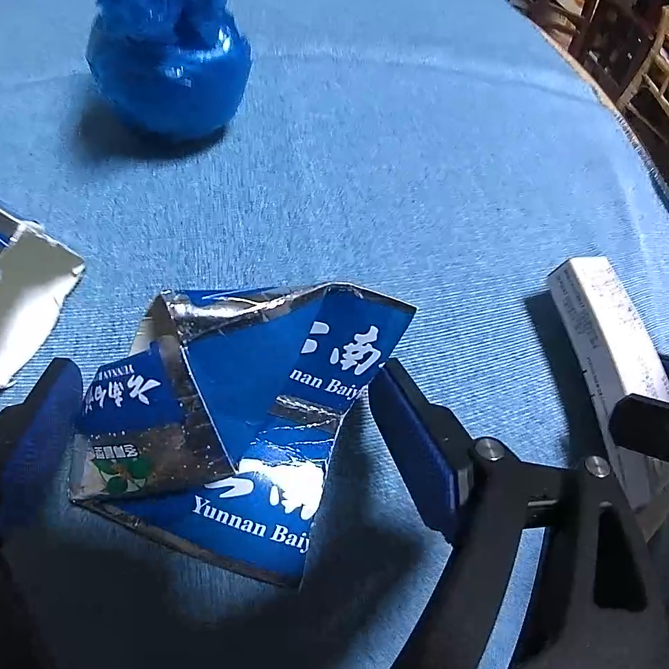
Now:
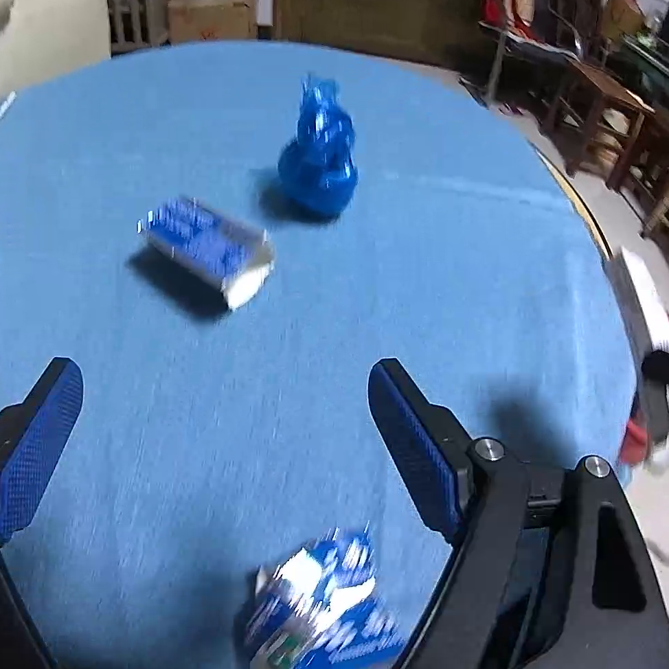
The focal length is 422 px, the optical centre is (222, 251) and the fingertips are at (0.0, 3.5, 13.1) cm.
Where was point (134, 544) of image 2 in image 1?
out of view
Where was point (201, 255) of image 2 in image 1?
out of view
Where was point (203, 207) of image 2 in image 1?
out of view
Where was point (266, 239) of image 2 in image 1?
[26, 232]
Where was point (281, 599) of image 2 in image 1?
out of view
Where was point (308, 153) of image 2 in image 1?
[123, 16]
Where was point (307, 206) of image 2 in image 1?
[146, 125]
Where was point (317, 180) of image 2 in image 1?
[158, 66]
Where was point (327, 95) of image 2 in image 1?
out of view
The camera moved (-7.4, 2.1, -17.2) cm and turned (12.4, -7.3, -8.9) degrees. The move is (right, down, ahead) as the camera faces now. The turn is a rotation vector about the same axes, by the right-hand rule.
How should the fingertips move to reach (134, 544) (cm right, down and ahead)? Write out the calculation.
Same point in image 1: out of view, so can't triangulate
Depth ≈ 18.5 cm
Right of the camera ≈ -4.8 cm
Down from the camera ≈ 15.9 cm
Offset = (right, down, depth) - fingertips = (-4.8, 15.9, 18.5) - (0.0, 3.5, 13.1) = (-4.8, 12.4, 5.4) cm
Between the fingers? no
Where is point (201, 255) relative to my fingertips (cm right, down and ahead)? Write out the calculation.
Same point in image 1: out of view, so can't triangulate
Depth ≈ 28.3 cm
Right of the camera = (x - centre x) * depth / focal length = (201 - 222) * 28.3 / 422 = -1.4 cm
Down from the camera = (y - centre y) * depth / focal length = (255 - 251) * 28.3 / 422 = 0.3 cm
Offset = (right, down, depth) - fingertips = (-1.4, 0.3, 28.3) - (0.0, 3.5, 13.1) = (-1.4, -3.2, 15.2) cm
Between the fingers? no
